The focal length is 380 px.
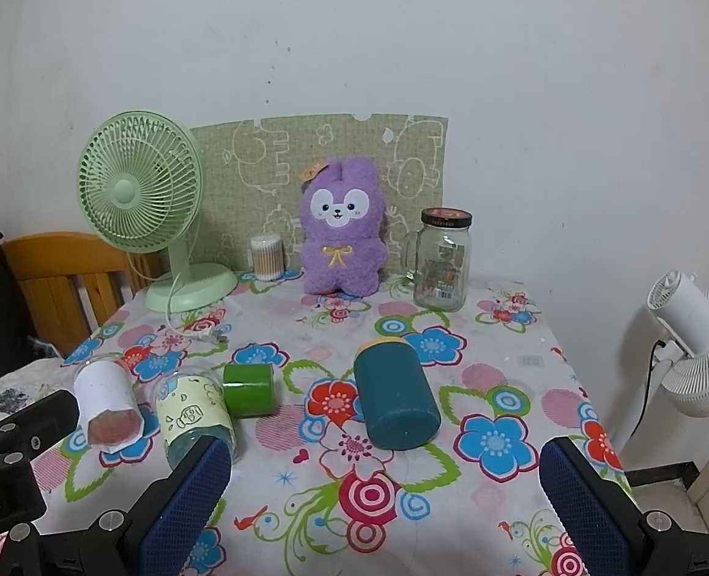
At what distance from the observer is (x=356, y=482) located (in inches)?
10.99

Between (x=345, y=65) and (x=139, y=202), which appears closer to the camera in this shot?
(x=139, y=202)

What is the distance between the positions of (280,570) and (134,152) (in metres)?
0.515

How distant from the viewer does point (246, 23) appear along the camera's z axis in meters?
0.533

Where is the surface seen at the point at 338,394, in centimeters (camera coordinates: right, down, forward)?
(-1.8, 11.1, 38.5)

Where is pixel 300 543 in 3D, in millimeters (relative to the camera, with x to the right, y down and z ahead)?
(-44, 183, 226)

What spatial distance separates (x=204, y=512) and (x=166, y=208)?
19.17 inches

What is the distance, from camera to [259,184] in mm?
656

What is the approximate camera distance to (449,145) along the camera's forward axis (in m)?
0.592

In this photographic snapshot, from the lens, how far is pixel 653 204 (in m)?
0.562

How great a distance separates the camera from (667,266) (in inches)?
23.69

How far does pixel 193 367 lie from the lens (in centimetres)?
43.3

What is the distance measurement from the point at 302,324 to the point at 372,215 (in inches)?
7.89

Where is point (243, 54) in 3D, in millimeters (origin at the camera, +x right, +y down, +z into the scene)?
(-202, -421, 558)

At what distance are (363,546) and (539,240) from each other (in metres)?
0.596

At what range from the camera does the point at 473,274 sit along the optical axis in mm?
674

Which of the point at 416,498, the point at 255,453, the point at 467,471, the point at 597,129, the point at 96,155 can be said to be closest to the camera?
the point at 416,498

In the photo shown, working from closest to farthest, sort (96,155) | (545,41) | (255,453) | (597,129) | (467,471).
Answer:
1. (467,471)
2. (255,453)
3. (96,155)
4. (545,41)
5. (597,129)

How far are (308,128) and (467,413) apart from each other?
515 mm

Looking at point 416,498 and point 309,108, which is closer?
point 416,498

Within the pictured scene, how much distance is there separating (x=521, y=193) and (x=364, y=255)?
30.1cm

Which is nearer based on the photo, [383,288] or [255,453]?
[255,453]

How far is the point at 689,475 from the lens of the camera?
83.0 centimetres
